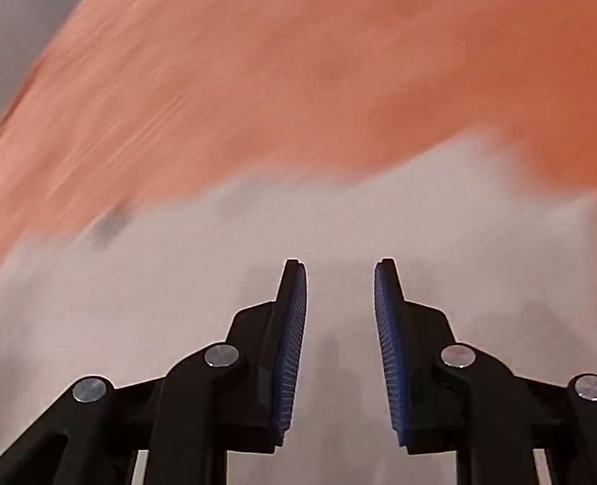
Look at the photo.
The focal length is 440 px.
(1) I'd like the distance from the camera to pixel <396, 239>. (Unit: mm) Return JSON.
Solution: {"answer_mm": 221}
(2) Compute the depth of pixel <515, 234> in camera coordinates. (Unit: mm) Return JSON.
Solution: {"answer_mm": 194}
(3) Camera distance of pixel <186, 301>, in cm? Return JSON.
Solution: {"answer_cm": 26.1}
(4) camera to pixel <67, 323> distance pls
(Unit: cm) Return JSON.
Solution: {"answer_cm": 29.9}
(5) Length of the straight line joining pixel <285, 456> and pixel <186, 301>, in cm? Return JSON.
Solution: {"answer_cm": 11.2}
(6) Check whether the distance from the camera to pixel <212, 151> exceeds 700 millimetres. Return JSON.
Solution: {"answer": false}
